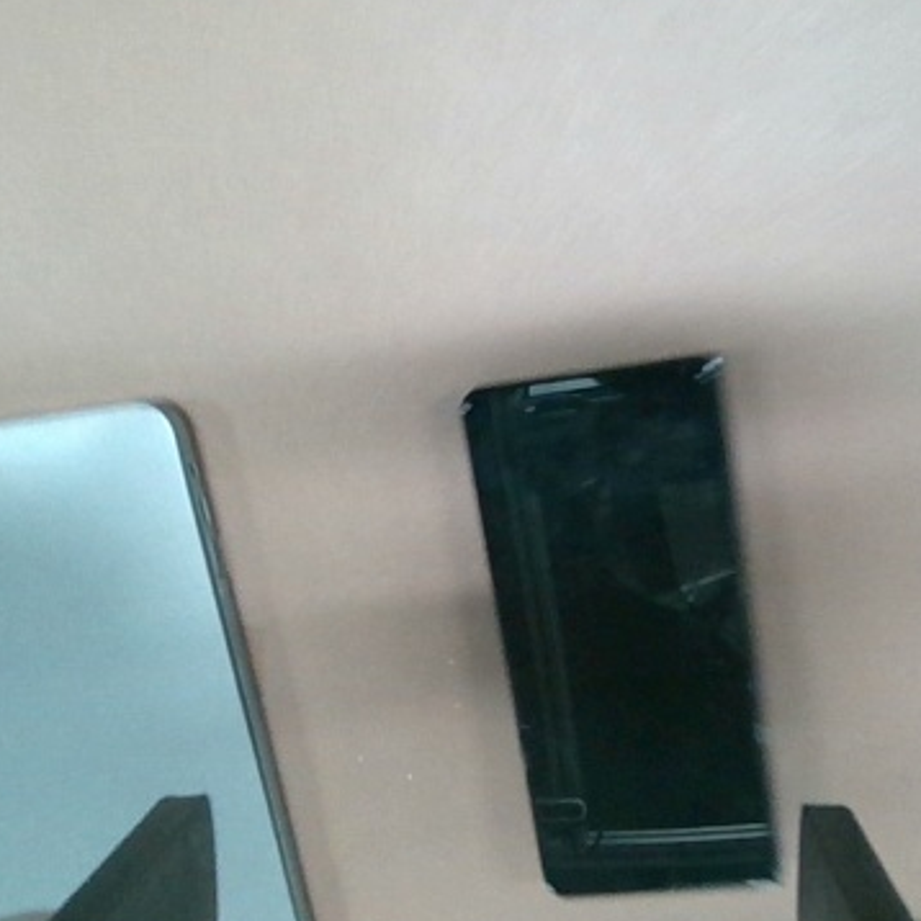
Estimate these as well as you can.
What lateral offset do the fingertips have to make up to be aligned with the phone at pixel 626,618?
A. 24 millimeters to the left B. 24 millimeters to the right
B.
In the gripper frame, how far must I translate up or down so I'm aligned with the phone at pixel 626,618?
3 millimeters up
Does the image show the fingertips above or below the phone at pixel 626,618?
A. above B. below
B.
